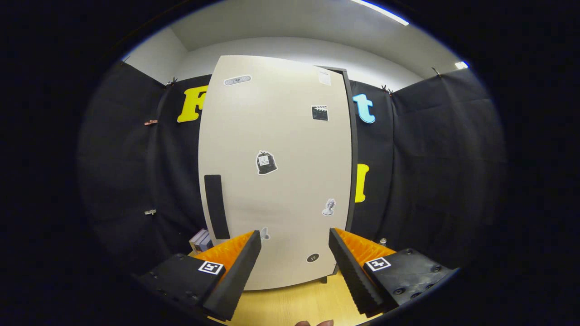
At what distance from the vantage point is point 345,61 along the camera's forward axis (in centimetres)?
89.8

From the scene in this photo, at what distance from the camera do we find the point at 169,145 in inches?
25.84

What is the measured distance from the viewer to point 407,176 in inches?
33.43

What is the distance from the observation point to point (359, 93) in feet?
3.049

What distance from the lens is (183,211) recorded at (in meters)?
0.679

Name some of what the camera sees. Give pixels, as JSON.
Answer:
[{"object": "dark vertical handle strip", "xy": [216, 206]}, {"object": "light wooden floor", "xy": [294, 305]}, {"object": "shoe cabinet", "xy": [276, 172]}]

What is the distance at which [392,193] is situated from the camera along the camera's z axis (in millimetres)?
954

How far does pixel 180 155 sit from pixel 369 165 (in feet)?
4.029

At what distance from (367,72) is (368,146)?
0.831m

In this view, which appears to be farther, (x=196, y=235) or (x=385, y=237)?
(x=385, y=237)

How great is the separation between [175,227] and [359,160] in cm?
130.2

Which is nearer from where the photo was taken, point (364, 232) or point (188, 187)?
point (188, 187)

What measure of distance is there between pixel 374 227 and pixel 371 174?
1.638 ft

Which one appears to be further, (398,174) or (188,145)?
(398,174)

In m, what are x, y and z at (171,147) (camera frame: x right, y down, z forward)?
(-0.755, -0.148, 0.664)

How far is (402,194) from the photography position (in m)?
0.872

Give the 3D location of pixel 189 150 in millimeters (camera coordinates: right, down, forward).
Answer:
(-611, -123, 702)

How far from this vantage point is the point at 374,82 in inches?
37.96
